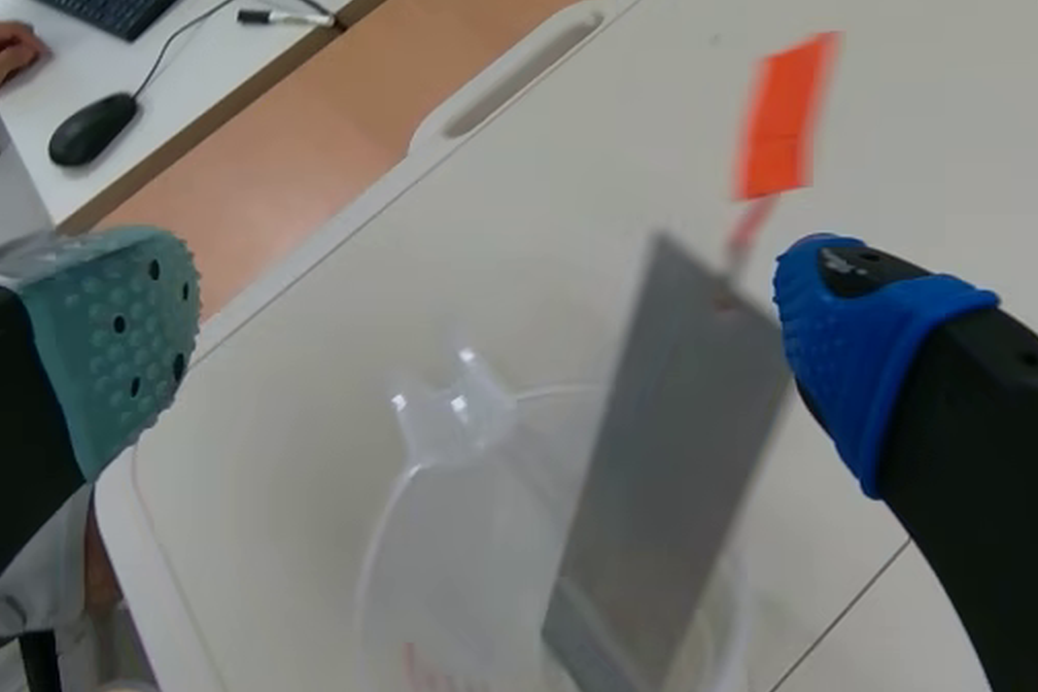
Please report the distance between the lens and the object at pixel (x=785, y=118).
The camera is 35 centimeters from the object at pixel (x=785, y=118).
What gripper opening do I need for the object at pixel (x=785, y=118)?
3 centimeters or so.
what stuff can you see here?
there's a pale table, a clear plastic container, a flat grey piece, an orange tag, a computer mouse, part of a keyboard, a pen or marker, part of a hand and two gripper fingers.
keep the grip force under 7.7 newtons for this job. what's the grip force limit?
7.7 newtons
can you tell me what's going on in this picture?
two gripper fingers with rubbery tips reach over a pale folding-style table holding a clear plastic container and a flat grey piece with an orange tag, with part of a desk off to the side.
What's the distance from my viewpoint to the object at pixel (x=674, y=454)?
It's roughly 18 centimeters from the lens.
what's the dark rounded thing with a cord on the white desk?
it's a black computer mouse.
